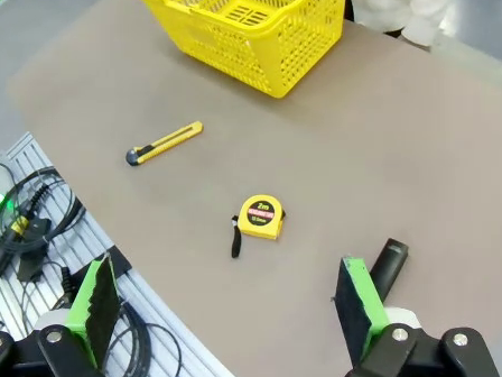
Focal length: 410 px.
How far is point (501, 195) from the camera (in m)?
0.469
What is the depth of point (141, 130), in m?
0.738
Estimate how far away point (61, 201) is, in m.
0.886
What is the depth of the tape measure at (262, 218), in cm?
58.3
